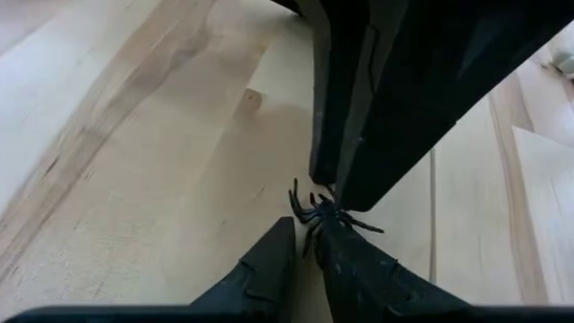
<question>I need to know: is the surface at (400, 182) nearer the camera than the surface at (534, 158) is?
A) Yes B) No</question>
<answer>A</answer>
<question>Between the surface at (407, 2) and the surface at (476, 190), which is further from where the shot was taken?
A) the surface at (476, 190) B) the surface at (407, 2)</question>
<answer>A</answer>
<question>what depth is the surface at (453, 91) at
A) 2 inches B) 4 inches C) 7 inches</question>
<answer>B</answer>
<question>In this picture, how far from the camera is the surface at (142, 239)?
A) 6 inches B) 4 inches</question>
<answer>B</answer>
